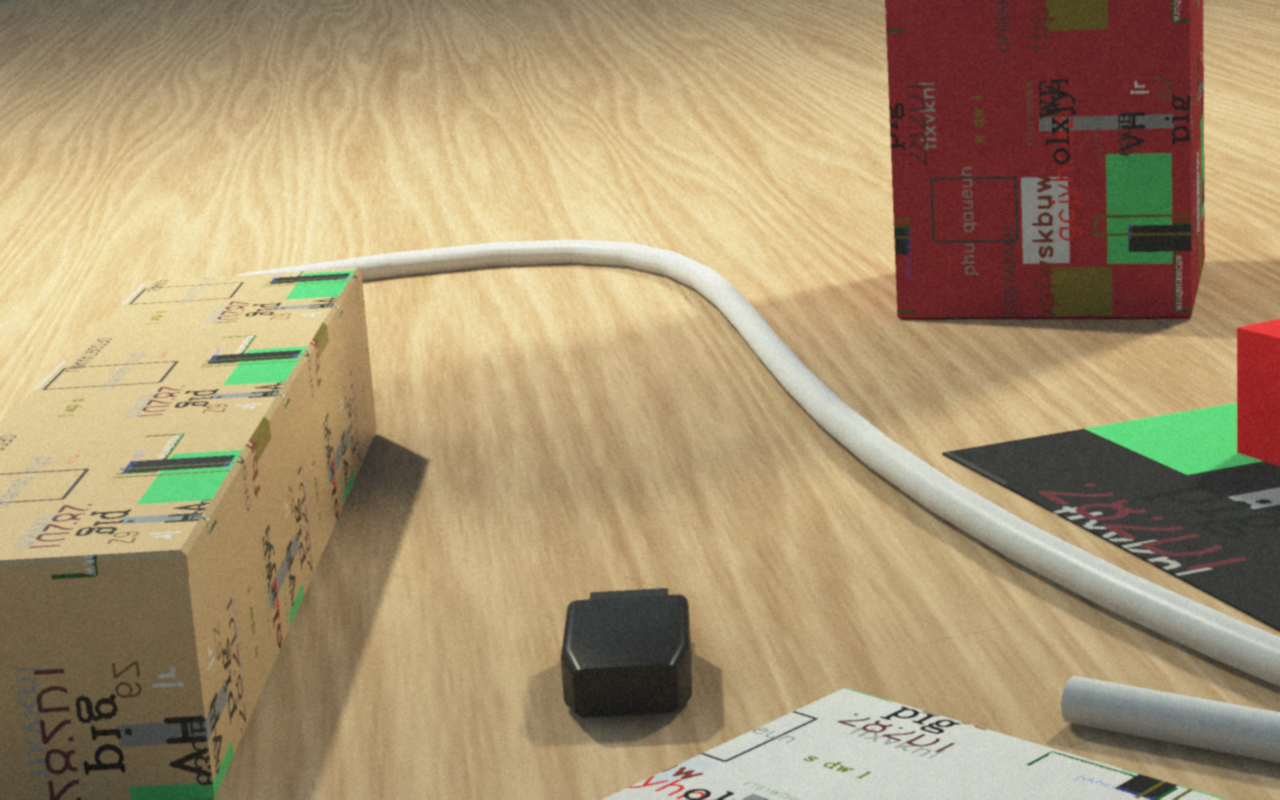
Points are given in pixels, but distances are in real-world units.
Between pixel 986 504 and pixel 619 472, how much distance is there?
8.6cm

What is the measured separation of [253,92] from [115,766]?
834 millimetres

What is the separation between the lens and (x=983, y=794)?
293mm

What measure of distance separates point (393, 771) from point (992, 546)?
0.404 ft

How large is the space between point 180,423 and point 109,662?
0.229ft

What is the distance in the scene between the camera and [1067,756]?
30.3cm

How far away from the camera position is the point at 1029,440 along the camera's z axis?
473 millimetres

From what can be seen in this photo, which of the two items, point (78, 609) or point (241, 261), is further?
point (241, 261)

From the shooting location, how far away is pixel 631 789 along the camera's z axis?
0.301 metres

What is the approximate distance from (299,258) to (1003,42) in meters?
0.246

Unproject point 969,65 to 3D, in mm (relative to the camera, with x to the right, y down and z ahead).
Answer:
(78, -79, 562)

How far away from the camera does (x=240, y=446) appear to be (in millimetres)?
369

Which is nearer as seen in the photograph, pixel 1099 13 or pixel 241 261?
pixel 1099 13

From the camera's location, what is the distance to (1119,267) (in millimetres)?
565

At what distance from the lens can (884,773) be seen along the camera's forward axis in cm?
30.1

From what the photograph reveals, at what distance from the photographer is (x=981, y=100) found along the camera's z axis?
1.849 ft

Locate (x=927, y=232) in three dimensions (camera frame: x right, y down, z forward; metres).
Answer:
(0.069, -0.040, 0.576)

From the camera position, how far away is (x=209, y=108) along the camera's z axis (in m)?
1.082

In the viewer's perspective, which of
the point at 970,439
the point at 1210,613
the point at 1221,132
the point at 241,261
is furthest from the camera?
the point at 1221,132

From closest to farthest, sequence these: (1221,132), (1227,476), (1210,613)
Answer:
1. (1210,613)
2. (1227,476)
3. (1221,132)

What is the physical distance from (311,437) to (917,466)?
111mm

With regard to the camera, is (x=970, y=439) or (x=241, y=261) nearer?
(x=970, y=439)

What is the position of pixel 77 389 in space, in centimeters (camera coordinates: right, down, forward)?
(-9.7, -0.2, 41.2)
